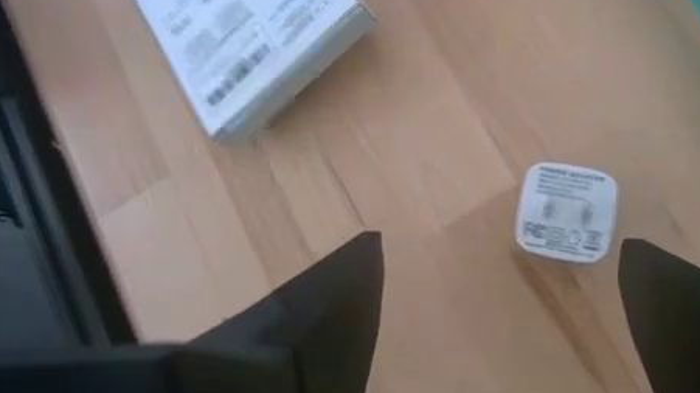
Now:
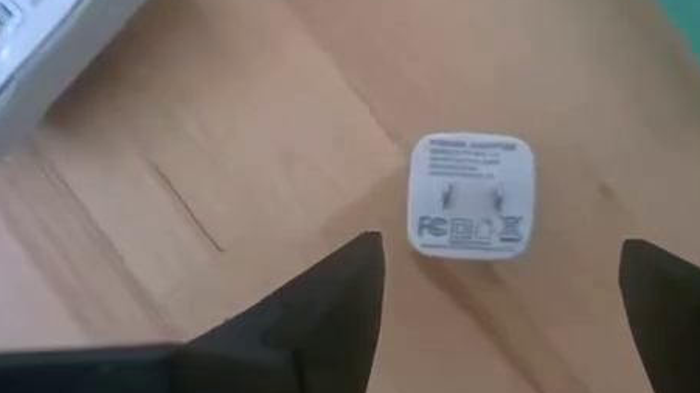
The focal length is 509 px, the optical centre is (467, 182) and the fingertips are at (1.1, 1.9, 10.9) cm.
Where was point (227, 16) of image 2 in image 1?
[399, 64]
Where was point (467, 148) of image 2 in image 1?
[567, 176]
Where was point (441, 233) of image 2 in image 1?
[540, 236]
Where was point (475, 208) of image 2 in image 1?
[568, 221]
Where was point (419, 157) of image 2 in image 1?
[531, 178]
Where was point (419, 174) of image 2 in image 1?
[529, 190]
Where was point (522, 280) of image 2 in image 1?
[594, 283]
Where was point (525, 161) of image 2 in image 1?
[610, 191]
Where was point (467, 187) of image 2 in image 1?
[564, 204]
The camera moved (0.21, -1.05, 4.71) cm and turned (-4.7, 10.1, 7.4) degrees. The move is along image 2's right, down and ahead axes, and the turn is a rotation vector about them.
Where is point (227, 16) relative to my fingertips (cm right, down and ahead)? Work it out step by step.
In image 1: (399, 64)
Lens distortion: small
Corrected for the turn = (399, 64) rotated by (4.7, -10.1, -7.4) degrees = (283, 29)
Disparity in x = 283 - 227 = 56 px
Pixels from centre = 283 - 467 = -184 px
Depth = (focal length * move right - pixels from centre * move ahead) / disparity = (509 * 0.21 - (-184) * 4.71) / 56 = (106.89 - (-866.64)) / 56 = 973.53 / 56 = 17.4 cm
Right of the camera = (x - centre x) * depth / focal length = (227 - 467) * 17.4 / 509 = -8.2 cm
Down from the camera = (y - centre y) * depth / focal length = (16 - 182) * 17.4 / 509 = -5.7 cm
From the fingertips = (right, down, depth) - fingertips = (-8.2, -5.7, 17.4) - (1.1, 1.9, 10.9) = (-9.3, -7.6, 6.5) cm
Between the fingers? no
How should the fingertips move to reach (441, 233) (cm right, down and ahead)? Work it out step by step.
In image 1: (540, 236)
Lens distortion: small
Corrected for the turn = (540, 236) rotated by (4.7, -10.1, -7.4) degrees = (453, 190)
Disparity in y = 190 - 233 = -43 px
Pixels from centre = 190 - 182 = 8 px
Depth = (focal length * move down - pixels from centre * move ahead) / disparity = (509 * (-1.05) - 8 * 4.71) / (-43) = (-534.45 - 37.68) / (-43) = -572.13 / (-43) = 13.3 cm
Right of the camera = (x - centre x) * depth / focal length = (441 - 467) * 13.3 / 509 = -0.7 cm
Down from the camera = (y - centre y) * depth / focal length = (233 - 182) * 13.3 / 509 = 1.3 cm
From the fingertips = (right, down, depth) - fingertips = (-0.7, 1.3, 13.3) - (1.1, 1.9, 10.9) = (-1.8, -0.6, 2.4) cm
Between the fingers? no
